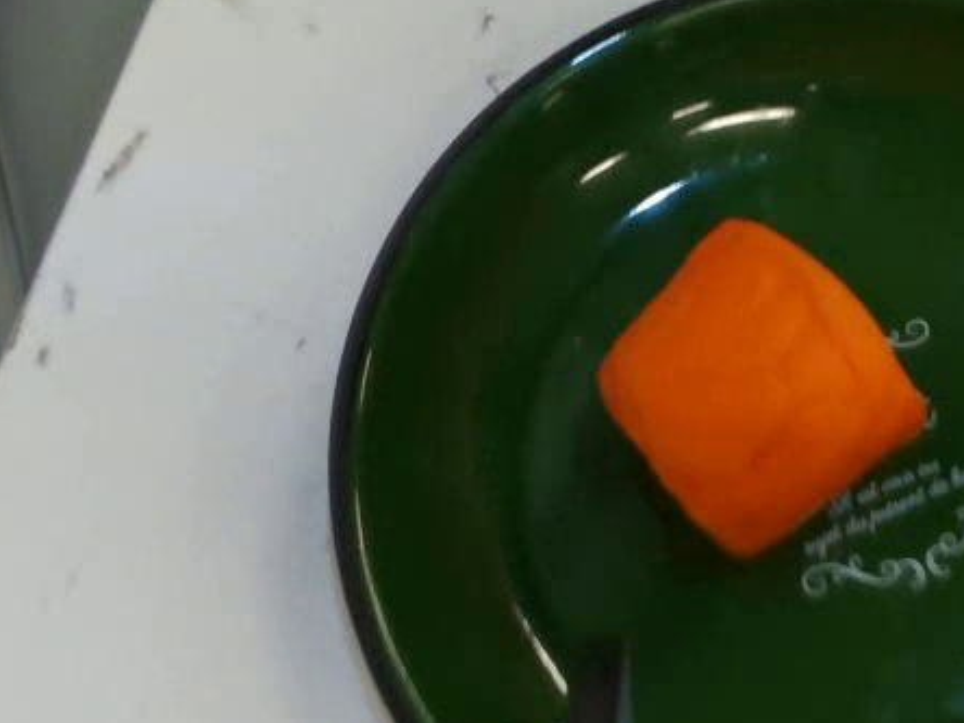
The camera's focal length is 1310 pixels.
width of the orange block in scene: 51 mm.
